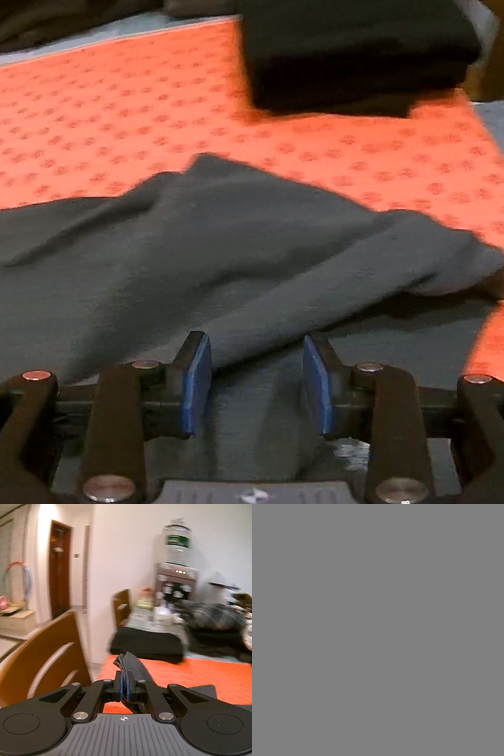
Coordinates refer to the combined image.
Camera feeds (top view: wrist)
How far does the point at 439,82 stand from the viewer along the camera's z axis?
34.9 centimetres

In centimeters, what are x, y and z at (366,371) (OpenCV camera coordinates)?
(2.3, 2.4, 9.6)

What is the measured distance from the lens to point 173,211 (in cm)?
20.8

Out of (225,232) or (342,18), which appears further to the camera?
(342,18)

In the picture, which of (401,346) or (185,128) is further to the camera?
(185,128)

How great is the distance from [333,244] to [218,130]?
18.6cm

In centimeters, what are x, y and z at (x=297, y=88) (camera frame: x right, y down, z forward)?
(3.2, -11.5, 33.7)

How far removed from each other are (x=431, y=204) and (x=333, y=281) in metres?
0.136

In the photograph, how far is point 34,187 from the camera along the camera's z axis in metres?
0.340

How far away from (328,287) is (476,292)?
9.6 cm

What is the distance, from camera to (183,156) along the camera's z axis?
345 mm

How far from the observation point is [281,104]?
0.347 metres

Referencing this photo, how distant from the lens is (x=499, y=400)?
3.13 inches

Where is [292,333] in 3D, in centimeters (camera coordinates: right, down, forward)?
(1.5, 3.2, 19.2)

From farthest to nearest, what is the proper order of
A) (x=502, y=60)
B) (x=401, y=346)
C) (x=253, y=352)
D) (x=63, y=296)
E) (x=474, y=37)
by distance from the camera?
(x=502, y=60) → (x=474, y=37) → (x=63, y=296) → (x=401, y=346) → (x=253, y=352)

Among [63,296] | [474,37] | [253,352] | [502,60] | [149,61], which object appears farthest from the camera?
[502,60]

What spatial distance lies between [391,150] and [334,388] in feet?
0.880

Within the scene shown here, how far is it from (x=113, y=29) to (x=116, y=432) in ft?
1.687

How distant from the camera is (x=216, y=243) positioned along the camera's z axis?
0.206 m

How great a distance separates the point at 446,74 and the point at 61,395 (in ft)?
1.165

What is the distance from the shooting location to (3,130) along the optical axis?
0.390 meters

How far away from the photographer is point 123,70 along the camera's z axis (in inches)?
16.73
